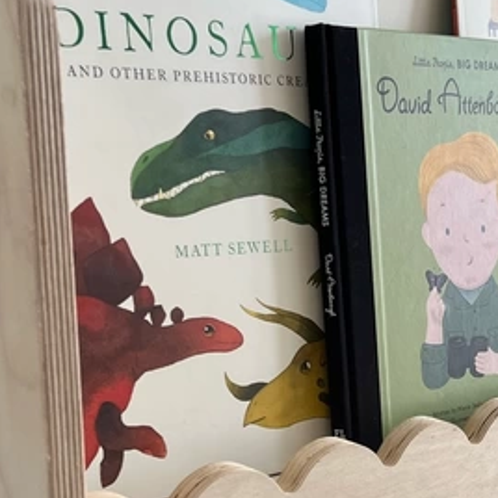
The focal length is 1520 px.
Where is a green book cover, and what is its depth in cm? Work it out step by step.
Position in the image: (456, 220)
Opposite edges: (448, 38), (463, 417)
Size in pixels = sqrt((463 - 448)^2 + (417 - 38)^2) = 379 px
True size ≈ 21.6 cm
Distance = focal length * true size / size in pixels = 1520 * 21.6 / 379 = 86.6 cm
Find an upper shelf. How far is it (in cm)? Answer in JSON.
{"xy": [394, 495], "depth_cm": 80.9}
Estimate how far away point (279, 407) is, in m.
0.82
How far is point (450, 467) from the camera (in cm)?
83.6
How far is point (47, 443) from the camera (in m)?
0.66
